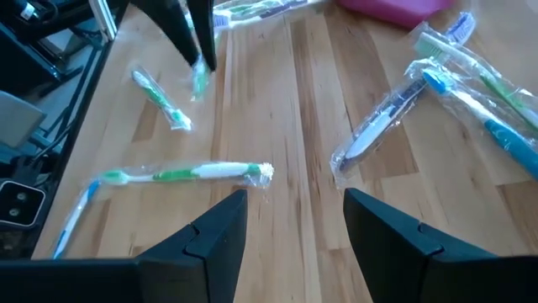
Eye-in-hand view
How far to the left or right of where the gripper is pointing is the toothbrush @ (x=508, y=139) (centimeters)? Format: JSON Positive means left.
=> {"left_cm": -15.6}
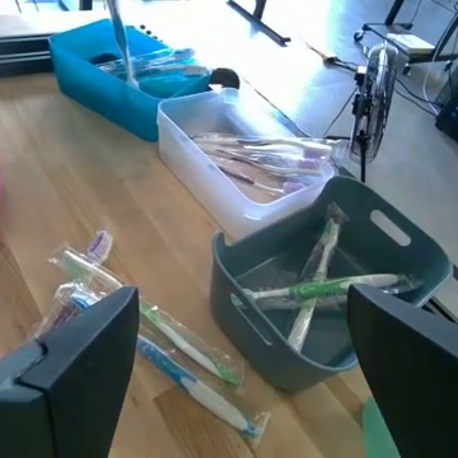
How far to the left or right of where the gripper is pointing is the grey bin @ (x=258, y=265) (centimeters)? Format: JSON Count left as positive.
=> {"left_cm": -3.6}
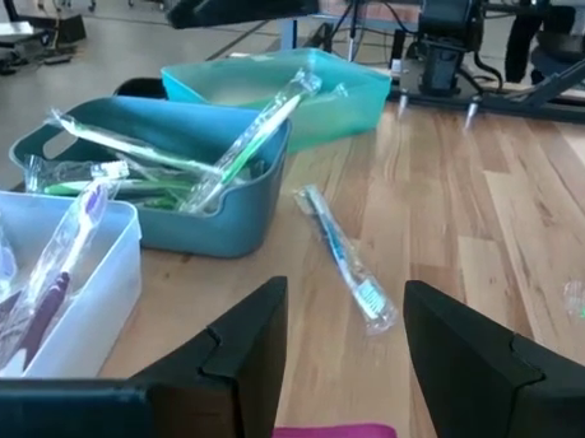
How far to the left or right of where the gripper is pointing is the grey bin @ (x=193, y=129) (centimeters)? Format: JSON Count left as positive.
=> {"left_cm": 12.8}
